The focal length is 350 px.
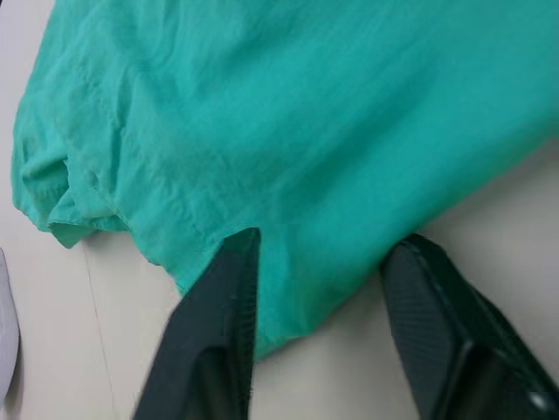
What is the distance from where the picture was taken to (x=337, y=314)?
106 millimetres

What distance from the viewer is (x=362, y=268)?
0.09m

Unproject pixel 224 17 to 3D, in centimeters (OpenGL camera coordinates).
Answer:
(-1.6, 5.4, -9.6)

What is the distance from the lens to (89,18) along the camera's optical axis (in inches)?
5.68

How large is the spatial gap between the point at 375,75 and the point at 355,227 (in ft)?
0.12

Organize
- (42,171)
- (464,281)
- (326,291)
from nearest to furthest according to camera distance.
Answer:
(464,281) < (326,291) < (42,171)

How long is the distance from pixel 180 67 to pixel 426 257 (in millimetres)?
96

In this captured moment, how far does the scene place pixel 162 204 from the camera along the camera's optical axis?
0.418ft

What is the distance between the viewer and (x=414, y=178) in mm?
75

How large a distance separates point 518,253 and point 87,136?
0.537ft

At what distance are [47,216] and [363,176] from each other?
17.7 cm

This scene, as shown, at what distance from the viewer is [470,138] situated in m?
0.07

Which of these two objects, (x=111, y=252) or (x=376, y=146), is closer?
(x=376, y=146)

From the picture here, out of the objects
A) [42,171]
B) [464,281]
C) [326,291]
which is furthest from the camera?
[42,171]

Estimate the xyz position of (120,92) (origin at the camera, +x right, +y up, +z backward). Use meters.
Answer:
(-0.063, 0.047, -0.136)

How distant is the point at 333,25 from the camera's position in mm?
80

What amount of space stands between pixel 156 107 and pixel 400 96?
0.08 metres

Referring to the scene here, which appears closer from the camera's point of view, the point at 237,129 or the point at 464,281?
the point at 464,281

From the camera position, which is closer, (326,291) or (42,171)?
(326,291)

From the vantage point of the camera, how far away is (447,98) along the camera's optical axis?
71mm

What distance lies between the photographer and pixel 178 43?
0.12 meters

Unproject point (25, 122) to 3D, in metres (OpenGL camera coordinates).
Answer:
(-0.137, 0.047, -0.183)
